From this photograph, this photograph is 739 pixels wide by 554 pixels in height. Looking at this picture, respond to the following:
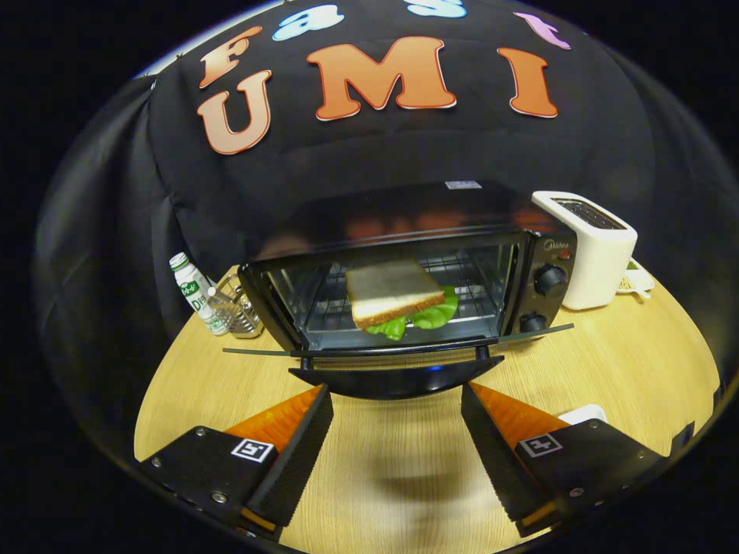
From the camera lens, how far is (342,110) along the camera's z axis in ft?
1.615

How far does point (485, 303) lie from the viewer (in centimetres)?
30.0

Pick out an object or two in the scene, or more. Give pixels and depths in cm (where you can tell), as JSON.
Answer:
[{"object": "wooden table", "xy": [393, 461], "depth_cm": 19.1}, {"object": "white slot toaster", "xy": [597, 246], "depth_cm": 22.6}, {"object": "wire basket", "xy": [239, 308]}, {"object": "black toaster oven", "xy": [539, 265], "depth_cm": 18.9}, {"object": "small bottle", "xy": [194, 292], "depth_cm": 35.9}]

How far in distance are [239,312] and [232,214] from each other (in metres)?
0.536

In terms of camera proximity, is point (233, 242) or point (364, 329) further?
point (233, 242)

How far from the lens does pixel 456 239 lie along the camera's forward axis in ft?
0.636

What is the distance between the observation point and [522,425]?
75 mm

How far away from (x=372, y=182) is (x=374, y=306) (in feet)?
1.578

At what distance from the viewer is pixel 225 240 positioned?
0.796 meters

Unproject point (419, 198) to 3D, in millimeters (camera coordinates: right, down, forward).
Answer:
(61, -113, 295)

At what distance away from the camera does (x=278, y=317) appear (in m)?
0.258

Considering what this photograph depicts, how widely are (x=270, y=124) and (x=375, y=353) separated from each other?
69.1 centimetres

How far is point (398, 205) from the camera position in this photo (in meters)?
0.283

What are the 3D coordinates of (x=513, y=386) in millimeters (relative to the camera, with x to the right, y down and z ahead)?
(168, 149, 236)

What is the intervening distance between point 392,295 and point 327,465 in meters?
0.233

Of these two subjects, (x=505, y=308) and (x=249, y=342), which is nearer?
(x=505, y=308)

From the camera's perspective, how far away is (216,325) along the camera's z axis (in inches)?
15.96

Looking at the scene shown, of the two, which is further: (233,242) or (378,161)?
(233,242)
